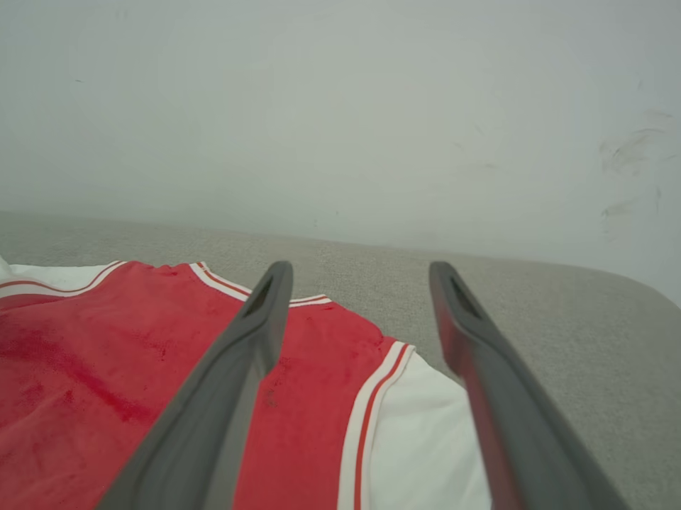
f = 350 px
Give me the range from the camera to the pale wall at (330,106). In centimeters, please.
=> 50.3
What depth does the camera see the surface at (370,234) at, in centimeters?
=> 59.9
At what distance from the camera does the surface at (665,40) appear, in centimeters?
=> 38.8
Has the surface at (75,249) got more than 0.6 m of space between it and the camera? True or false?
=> false
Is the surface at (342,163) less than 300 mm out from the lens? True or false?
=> false
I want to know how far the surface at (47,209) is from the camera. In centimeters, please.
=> 69.1
